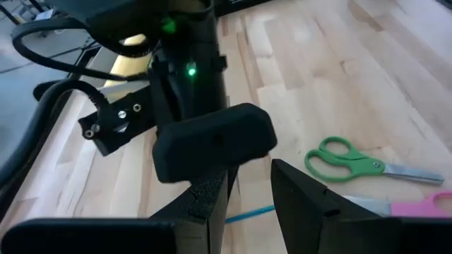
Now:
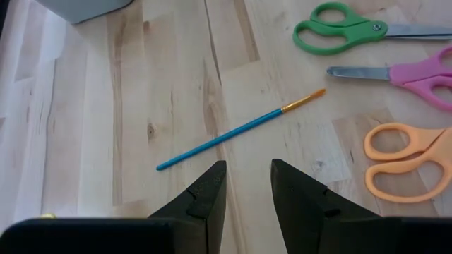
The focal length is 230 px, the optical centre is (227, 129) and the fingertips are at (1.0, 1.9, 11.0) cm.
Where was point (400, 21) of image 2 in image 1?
[395, 161]
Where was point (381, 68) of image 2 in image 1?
[382, 202]
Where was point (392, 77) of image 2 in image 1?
[393, 213]
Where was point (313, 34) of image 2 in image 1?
[322, 162]
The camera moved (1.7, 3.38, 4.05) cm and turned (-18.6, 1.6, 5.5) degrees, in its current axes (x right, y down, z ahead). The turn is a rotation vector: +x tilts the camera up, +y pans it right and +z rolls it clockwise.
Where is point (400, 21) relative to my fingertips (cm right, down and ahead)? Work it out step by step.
In image 1: (395, 161)
Lens distortion: small
Without the rotation = (395, 161) rotated by (18.6, -1.6, -5.5) degrees = (387, 70)
Parallax in y = 70 - 21 = 49 px
Pixels from centre = 70 - 129 = -59 px
Depth = (focal length * move down - pixels from centre * move ahead) / parallax = (230 * 3.38 - (-59) * 4.05) / 49 = (777.4 - (-238.95)) / 49 = 1016.35 / 49 = 20.7 cm
Right of the camera ≈ 15.8 cm
Down from the camera ≈ -9.9 cm
From the fingertips = (right, down, depth) - fingertips = (15.8, -9.9, 20.7) - (1.0, 1.9, 11.0) = (14.8, -11.8, 9.7) cm
Would closing now pinch that exact spot? no
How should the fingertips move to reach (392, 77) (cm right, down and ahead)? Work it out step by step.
In image 1: (393, 213)
Lens distortion: small
Without the rotation = (393, 213) rotated by (18.6, -1.6, -5.5) degrees = (379, 120)
Parallax in y = 120 - 77 = 43 px
Pixels from centre = 120 - 129 = -9 px
Depth = (focal length * move down - pixels from centre * move ahead) / parallax = (230 * 3.38 - (-9) * 4.05) / 43 = (777.4 - (-36.45)) / 43 = 813.85 / 43 = 18.9 cm
Right of the camera ≈ 13.7 cm
Down from the camera ≈ -4.4 cm
From the fingertips = (right, down, depth) - fingertips = (13.7, -4.4, 18.9) - (1.0, 1.9, 11.0) = (12.7, -6.3, 7.9) cm
Would closing now pinch that exact spot? no
